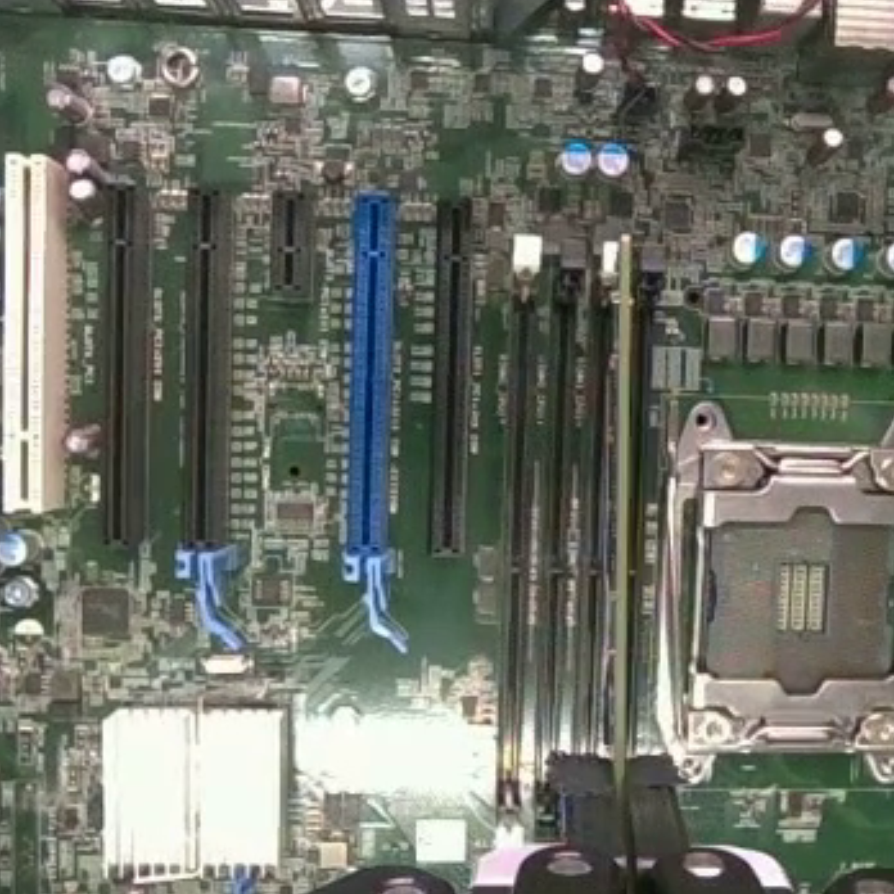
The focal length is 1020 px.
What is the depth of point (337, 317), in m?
0.262
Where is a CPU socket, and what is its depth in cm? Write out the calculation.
Position in the image: (800, 643)
Edge pixels: (800, 749), (808, 446)
Span in pixels = √((808 − 800)² + (749 − 446)²) = 303 px
Physical span ≈ 8.3 cm
Distance from the camera = focal length × physical span ÷ span in pixels = 1020 × 8.3 ÷ 303 = 27.9 cm
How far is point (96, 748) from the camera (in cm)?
26.4
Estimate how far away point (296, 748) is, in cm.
26.8
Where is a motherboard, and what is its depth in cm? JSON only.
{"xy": [425, 420], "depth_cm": 26.6}
